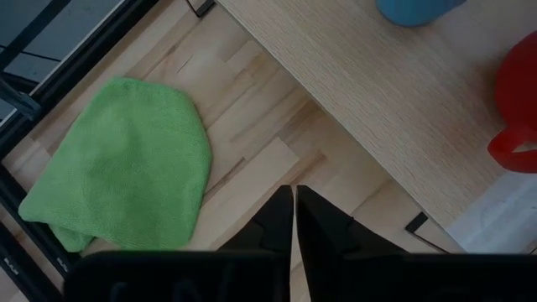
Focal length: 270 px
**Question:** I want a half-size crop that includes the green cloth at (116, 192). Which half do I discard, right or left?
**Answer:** right

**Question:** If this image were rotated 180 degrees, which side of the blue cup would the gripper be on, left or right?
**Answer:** right

